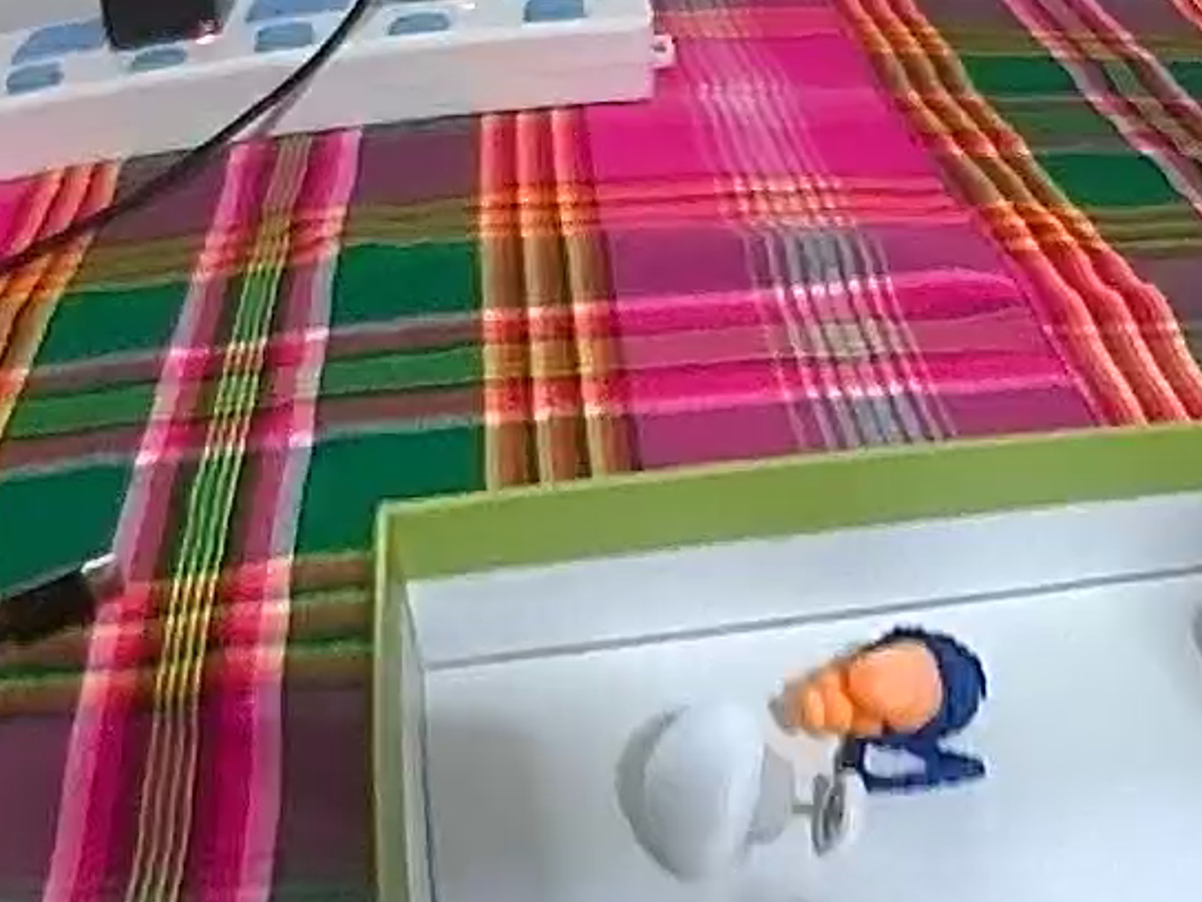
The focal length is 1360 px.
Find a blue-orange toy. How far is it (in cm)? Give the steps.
Position in the image: (900, 693)
Opposite edges: (776, 709), (979, 709)
Apparent size = 979 - 776 = 203 px
Physical size ≈ 3.1 cm
Distance from the camera = focal length · physical size / apparent size = 1360 · 3.1 / 203 = 20.8 cm
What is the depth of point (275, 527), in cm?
24.6
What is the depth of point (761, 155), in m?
0.365
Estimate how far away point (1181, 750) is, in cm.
21.7
